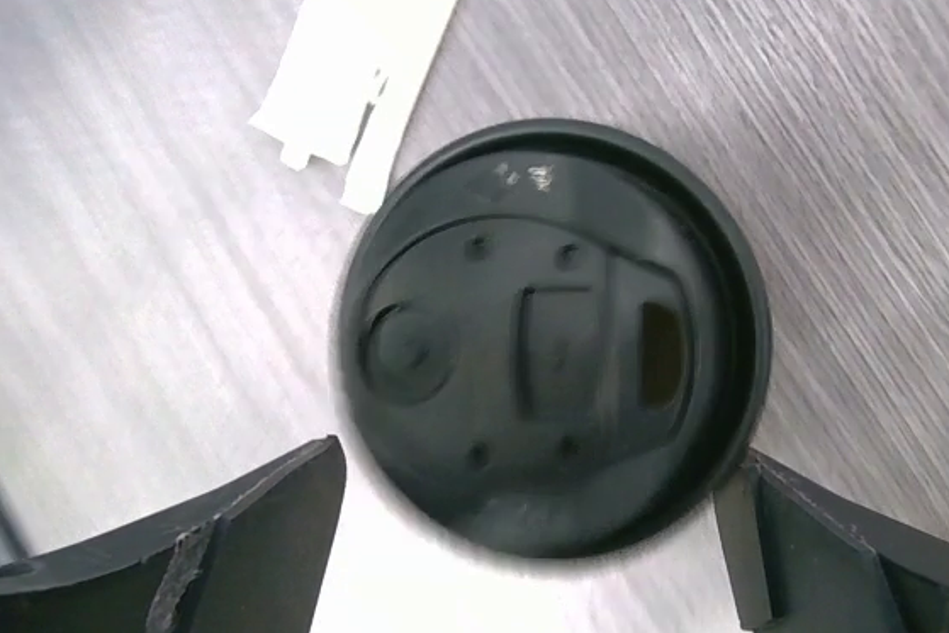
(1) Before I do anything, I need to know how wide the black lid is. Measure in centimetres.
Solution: The black lid is approximately 8.0 centimetres in width.
